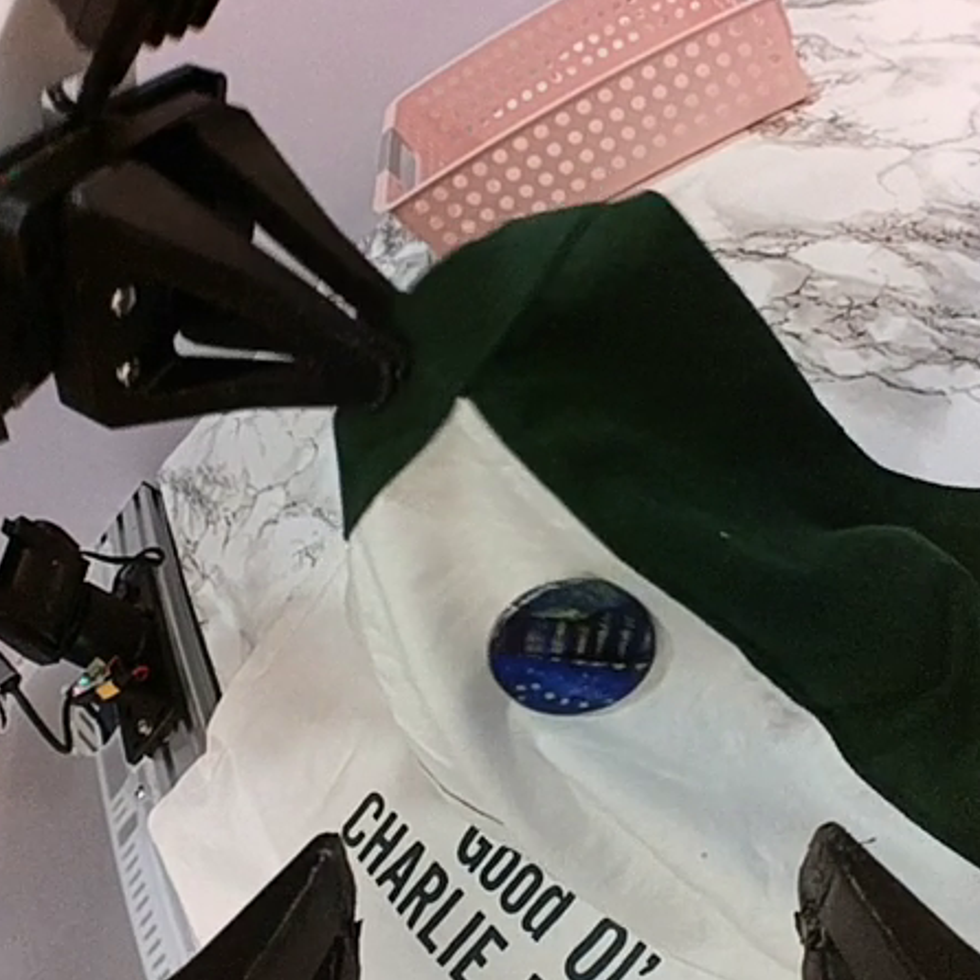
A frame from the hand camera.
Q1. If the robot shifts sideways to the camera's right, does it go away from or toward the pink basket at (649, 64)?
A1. toward

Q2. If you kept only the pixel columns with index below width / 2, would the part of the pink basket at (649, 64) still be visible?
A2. no

